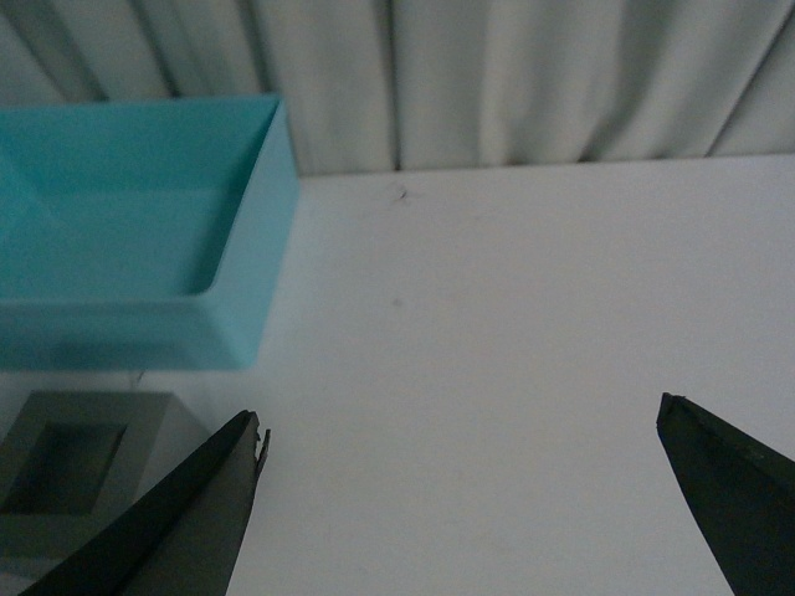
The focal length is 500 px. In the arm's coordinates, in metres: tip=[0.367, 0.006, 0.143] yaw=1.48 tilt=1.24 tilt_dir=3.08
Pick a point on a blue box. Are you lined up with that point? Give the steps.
Blue box: at (172, 278)
Going straight down, the gripper lands: below the image
Gap right in the image ~ -0.234 m
Gap up in the image ~ 0.262 m
Image right, in the arm's axes = (cos(yaw), sin(yaw)) = (cos(1.48), sin(1.48)) = (0.091, 0.996)
Image up, in the arm's axes = (-sin(yaw), cos(yaw)) = (-0.996, 0.091)
Move = gap right * image right + gap up * image up = -0.234 * (0.091, 0.996) + 0.262 * (-0.996, 0.091) = (-0.282, -0.209) m
Goal = tip + move = (0.367, 0.006) + (-0.282, -0.209) = (0.085, -0.203) m
Length of the move = sqrt((-0.282)**2 + (-0.209)**2) = 0.351 m
Lined up (within 0.02 m)? 0.351 >= 0.02, so no
